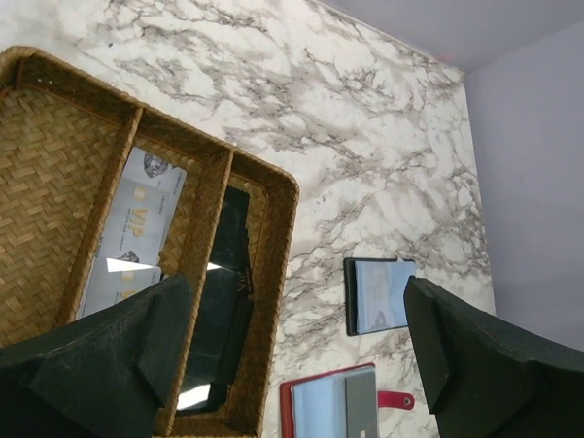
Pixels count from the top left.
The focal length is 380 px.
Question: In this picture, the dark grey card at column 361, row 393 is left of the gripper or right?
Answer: Right, no doubt.

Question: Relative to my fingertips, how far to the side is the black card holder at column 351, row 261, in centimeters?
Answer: It comes to 5.7 cm to the right.

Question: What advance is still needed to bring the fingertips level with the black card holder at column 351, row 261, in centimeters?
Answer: It's 22.6 cm.

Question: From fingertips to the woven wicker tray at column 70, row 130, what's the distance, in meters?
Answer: The woven wicker tray at column 70, row 130 is 0.281 m away.

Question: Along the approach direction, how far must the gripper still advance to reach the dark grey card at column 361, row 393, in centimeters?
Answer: I'd say 7.9 cm.

